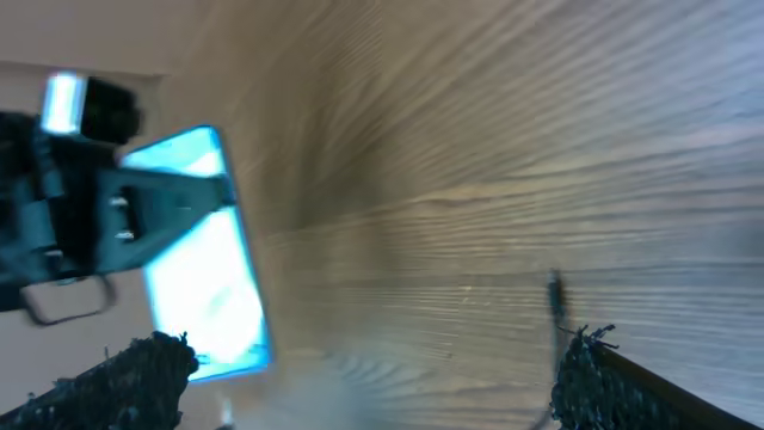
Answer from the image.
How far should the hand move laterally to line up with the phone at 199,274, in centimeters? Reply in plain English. The lateral offset of the phone at 199,274 from the gripper fingertips is 11.7 cm to the left.
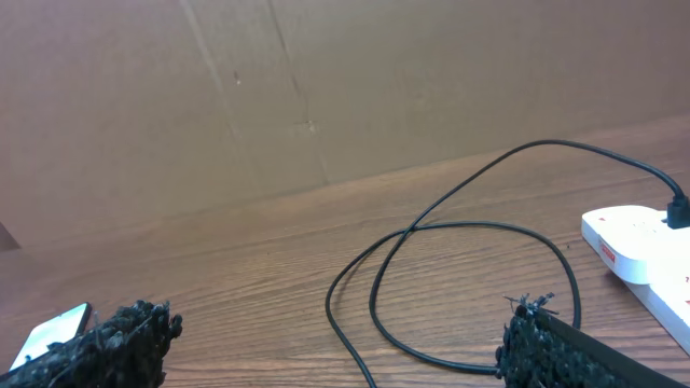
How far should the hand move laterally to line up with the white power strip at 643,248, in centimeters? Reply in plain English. The lateral offset of the white power strip at 643,248 from the gripper fingertips is 22.7 cm to the right.
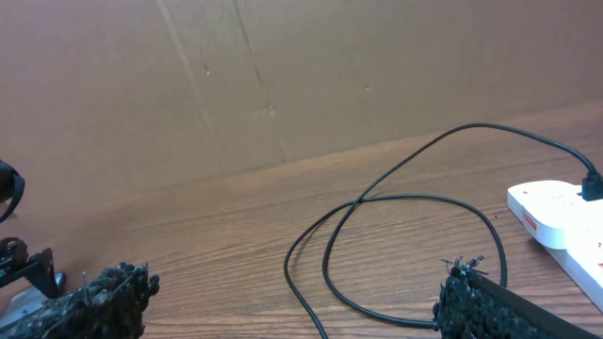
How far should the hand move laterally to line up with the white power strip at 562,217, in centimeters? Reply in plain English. The lateral offset of the white power strip at 562,217 from the gripper fingertips is 22.7 cm to the right.
